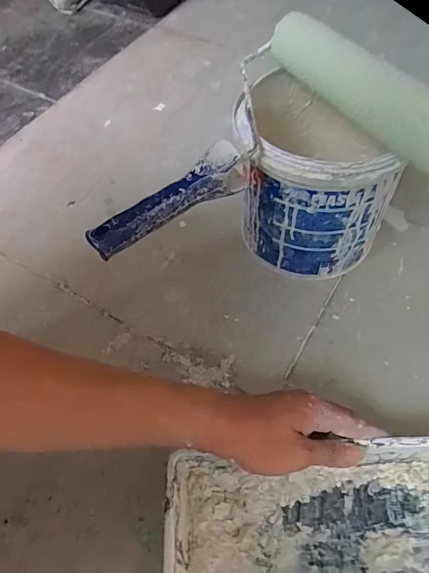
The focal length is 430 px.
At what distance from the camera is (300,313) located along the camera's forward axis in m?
0.522

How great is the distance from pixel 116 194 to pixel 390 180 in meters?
0.401

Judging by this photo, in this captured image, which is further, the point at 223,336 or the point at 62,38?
the point at 62,38

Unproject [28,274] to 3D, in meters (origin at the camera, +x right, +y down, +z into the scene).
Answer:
(-0.256, -0.016, 0.592)

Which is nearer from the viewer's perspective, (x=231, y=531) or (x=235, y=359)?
(x=231, y=531)

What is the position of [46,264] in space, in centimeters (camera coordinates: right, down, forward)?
(-23.2, -3.0, 59.3)

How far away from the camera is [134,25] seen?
1011 millimetres

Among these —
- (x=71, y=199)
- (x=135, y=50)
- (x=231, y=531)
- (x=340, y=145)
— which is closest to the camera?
(x=231, y=531)

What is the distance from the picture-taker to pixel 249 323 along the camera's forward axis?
0.522m

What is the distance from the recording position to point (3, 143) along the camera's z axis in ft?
2.469

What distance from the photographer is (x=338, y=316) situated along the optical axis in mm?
530

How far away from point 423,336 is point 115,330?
370mm

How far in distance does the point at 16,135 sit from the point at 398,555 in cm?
81.3

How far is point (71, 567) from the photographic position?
0.398 m

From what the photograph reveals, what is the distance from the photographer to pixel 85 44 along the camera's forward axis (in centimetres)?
93.5

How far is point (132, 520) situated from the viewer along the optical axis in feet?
1.364

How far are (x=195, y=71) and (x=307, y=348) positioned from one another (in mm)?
651

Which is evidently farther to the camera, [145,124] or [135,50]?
[135,50]

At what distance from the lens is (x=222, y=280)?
0.556 metres

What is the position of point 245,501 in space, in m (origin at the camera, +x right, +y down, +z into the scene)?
(0.029, 0.204, 0.408)

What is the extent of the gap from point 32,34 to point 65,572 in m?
1.075

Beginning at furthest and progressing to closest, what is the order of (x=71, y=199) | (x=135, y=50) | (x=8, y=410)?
(x=135, y=50) → (x=71, y=199) → (x=8, y=410)

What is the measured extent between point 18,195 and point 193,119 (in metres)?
0.316
